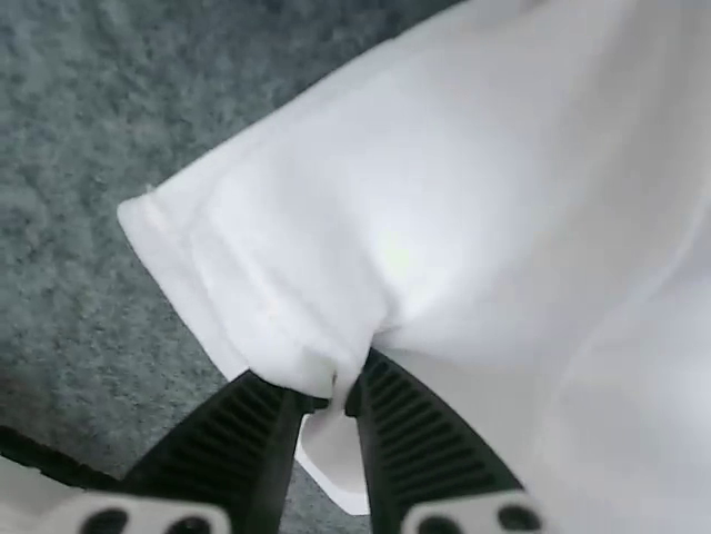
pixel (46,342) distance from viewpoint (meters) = 0.14
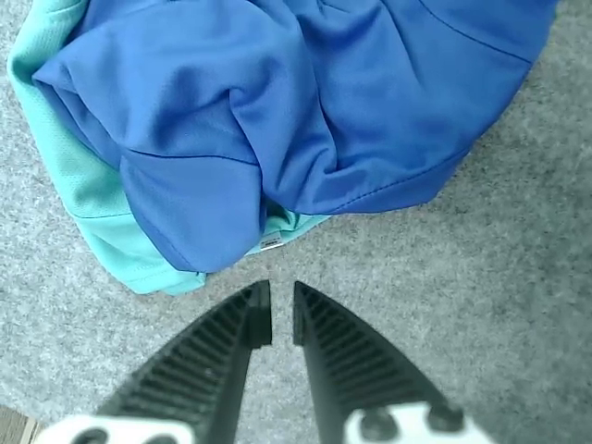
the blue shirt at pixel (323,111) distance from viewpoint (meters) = 0.22
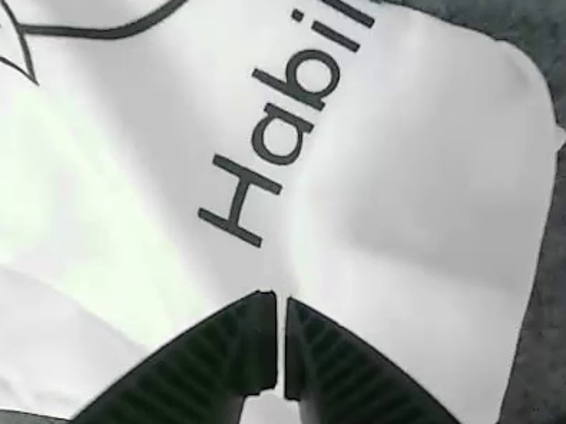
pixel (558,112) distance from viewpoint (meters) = 0.16
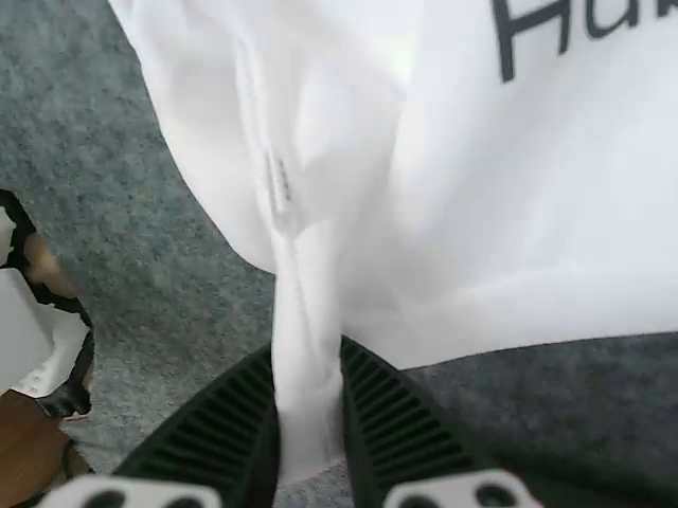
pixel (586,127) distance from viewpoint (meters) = 0.12
